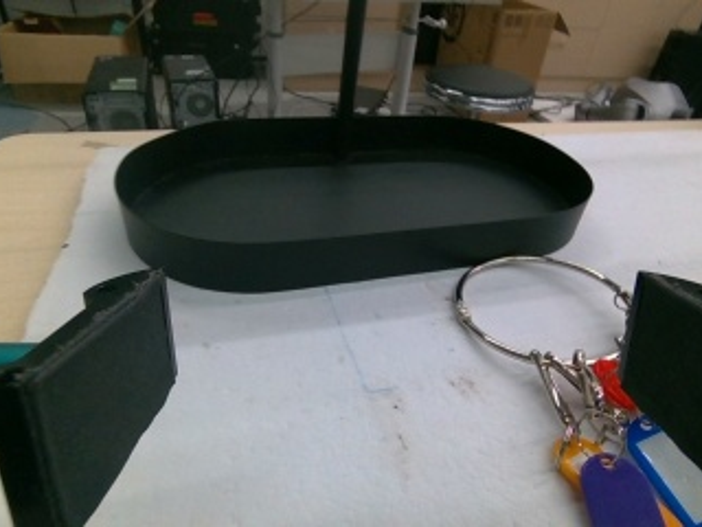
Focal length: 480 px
Please tell me the depth of the spot at (527, 332) as seen from the camera. Use m. A rough figure will do.
0.2 m
What's the distance from my viewpoint to the spot at (110, 84)?
[A] 0.9 m [B] 1.4 m
[B] 1.4 m
Camera-to-spot at (529, 60) range?
[A] 0.6 m [B] 0.3 m [C] 2.2 m [D] 1.1 m
[C] 2.2 m
Pick the nearer of the spot at (630, 86) and the spot at (538, 231).
[A] the spot at (538, 231) [B] the spot at (630, 86)
[A] the spot at (538, 231)
Judging by depth only, is the spot at (191, 352) nearer to the viewer than the spot at (474, 49)?
[A] No [B] Yes
[B] Yes
In the actual world, the spot at (191, 352) is how far from the spot at (630, 86)?
[A] 1.6 m [B] 2.7 m [C] 4.6 m [D] 0.9 m
[B] 2.7 m
How far is the spot at (529, 60) from the spot at (538, 231)?
[A] 2.3 m [B] 1.3 m
[A] 2.3 m
